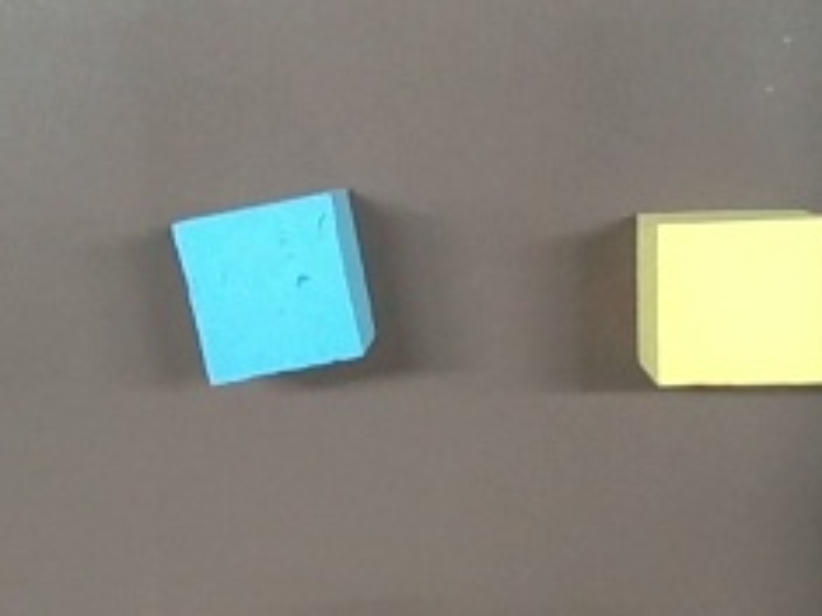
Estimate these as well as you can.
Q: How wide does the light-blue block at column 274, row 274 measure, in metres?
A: approx. 0.062 m
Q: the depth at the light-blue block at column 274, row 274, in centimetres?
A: approx. 48.6 cm
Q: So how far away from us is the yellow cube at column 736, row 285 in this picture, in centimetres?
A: approx. 48.1 cm
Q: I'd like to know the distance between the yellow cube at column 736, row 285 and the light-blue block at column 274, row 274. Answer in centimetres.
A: approx. 16.5 cm
